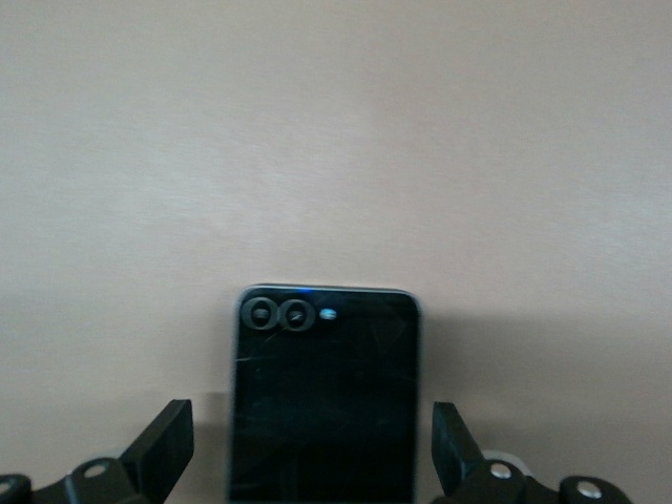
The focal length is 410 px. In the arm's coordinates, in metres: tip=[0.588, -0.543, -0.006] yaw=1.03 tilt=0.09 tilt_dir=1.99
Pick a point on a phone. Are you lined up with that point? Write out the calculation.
Phone: at (326, 394)
Going straight down, the gripper lands at: (313, 410)
Error right in the image: about 0.005 m
Error up in the image: about 0.010 m
Image right, in the arm's axes = (cos(yaw), sin(yaw)) = (cos(1.03), sin(1.03)) = (0.515, 0.857)
Image up, in the arm's axes = (-sin(yaw), cos(yaw)) = (-0.857, 0.515)
Move = error right * image right + error up * image up = 0.005 * (0.515, 0.857) + 0.010 * (-0.857, 0.515) = (-0.006, 0.009) m
New position = tip + move = (0.588, -0.543) + (-0.006, 0.009) = (0.582, -0.534) m
Distance to move = sqrt((-0.006)^2 + 0.009^2) = 0.011 m
Lined up (within 0.02 m)? 0.011 < 0.02, so yes
